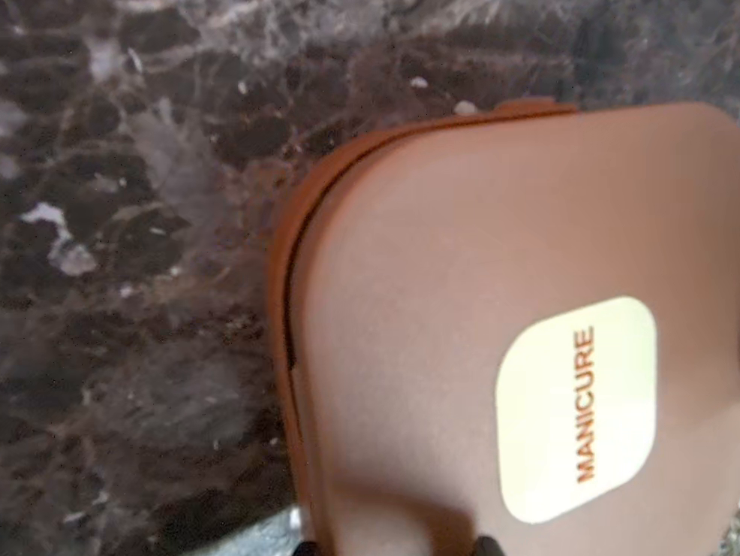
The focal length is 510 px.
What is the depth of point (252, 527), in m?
0.107
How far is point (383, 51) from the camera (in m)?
0.100
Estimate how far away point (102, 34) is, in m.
0.082
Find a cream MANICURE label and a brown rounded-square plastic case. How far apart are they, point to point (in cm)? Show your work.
Cream MANICURE label: pixel (579, 366), depth ~ 9.7 cm
Brown rounded-square plastic case: pixel (458, 228), depth ~ 8.2 cm
Difference in the image plane ~ 3.4 cm
Depth difference = 9.7 - 8.2 = 1.5 cm
Straight-line distance = sqrt(difference in the image plane**2 + depth difference**2) = sqrt(3.4**2 + 1.5**2) = 3.7 cm
